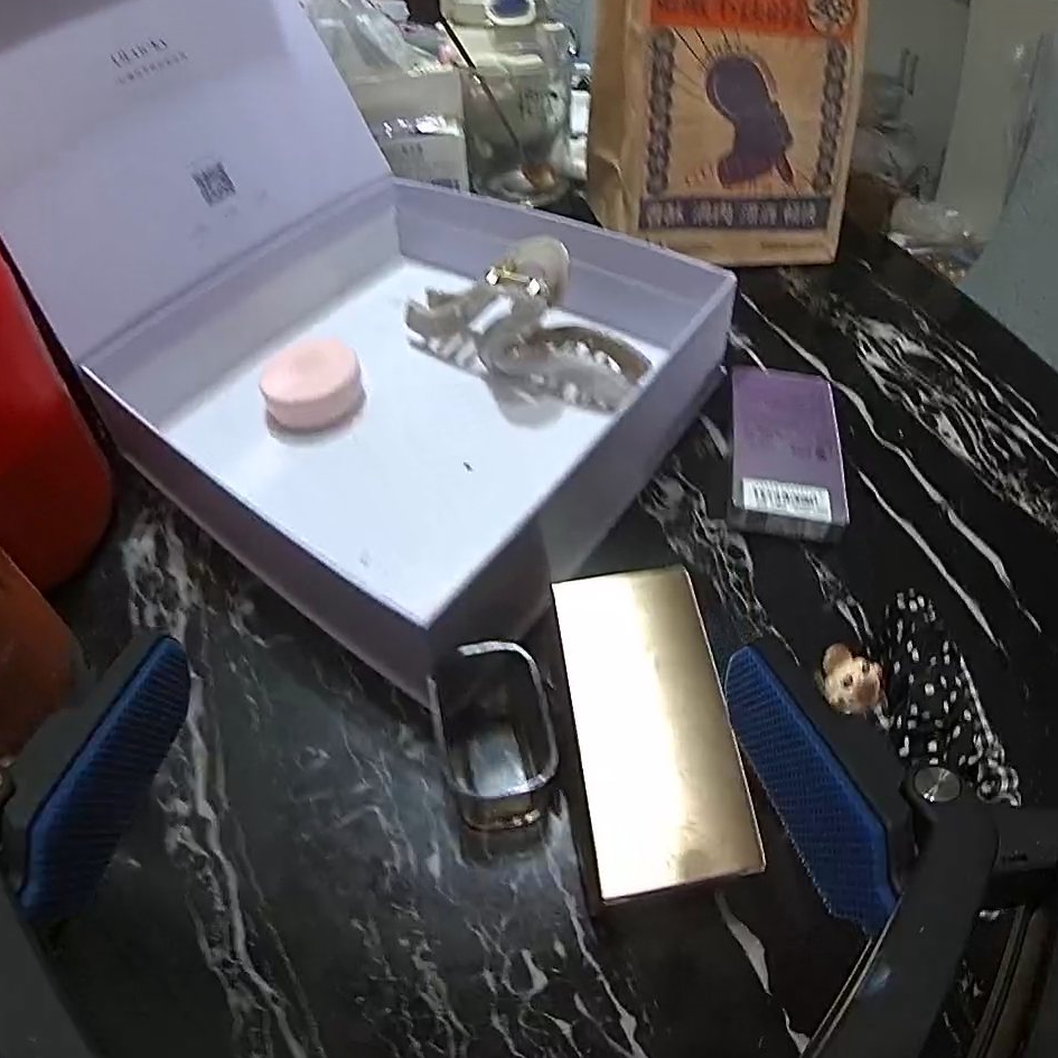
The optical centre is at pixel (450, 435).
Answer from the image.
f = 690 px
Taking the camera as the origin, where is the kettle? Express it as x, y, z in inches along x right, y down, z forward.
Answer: (1.9, -13.0, 18.5)
